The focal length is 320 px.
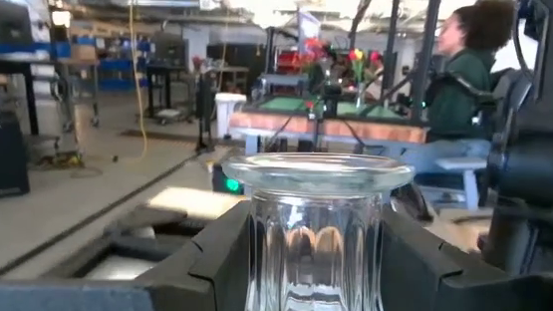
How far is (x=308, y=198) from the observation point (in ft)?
0.27

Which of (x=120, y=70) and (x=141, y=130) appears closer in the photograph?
(x=141, y=130)

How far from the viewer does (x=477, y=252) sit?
28.9 centimetres

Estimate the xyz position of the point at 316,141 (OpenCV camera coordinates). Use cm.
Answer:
(15.8, -5.7, 128.6)

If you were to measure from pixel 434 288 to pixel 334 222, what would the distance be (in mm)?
27

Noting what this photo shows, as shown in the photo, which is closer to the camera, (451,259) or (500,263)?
(451,259)

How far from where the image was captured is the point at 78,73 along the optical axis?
14.636ft

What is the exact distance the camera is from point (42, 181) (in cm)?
273.8

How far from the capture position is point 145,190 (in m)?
2.71

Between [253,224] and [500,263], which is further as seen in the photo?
[500,263]

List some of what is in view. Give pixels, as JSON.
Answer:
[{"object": "clear glass vase", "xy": [316, 241]}]

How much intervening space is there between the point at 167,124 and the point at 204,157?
177.6 centimetres

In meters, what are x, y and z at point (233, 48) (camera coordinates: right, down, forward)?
(-0.656, -1.643, 4.989)

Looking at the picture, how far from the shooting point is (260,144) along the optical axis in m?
1.35

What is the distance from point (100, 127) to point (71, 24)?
59.11 inches

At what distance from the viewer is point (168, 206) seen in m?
0.37

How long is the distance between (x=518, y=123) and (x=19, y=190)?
123.15 inches

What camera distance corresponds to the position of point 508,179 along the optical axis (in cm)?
22.8
